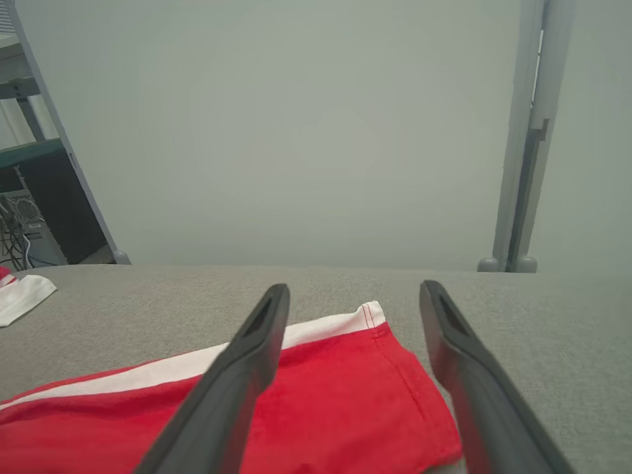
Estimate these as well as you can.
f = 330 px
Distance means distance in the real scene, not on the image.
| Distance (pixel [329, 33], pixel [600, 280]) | 21.2 in |
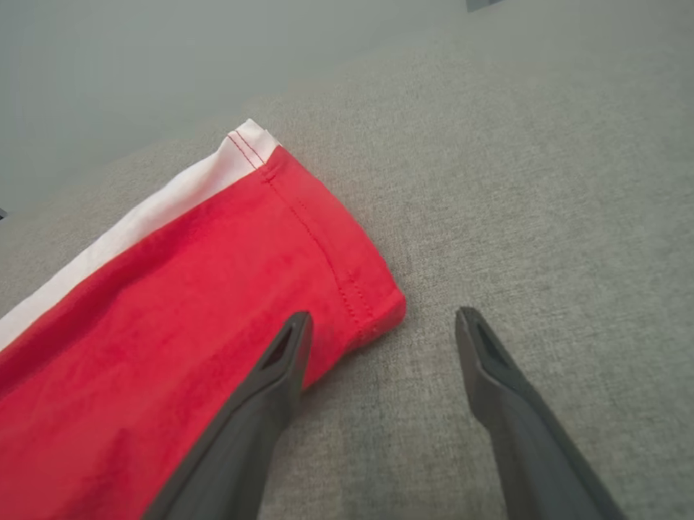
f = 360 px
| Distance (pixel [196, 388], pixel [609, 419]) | 5.1 in |
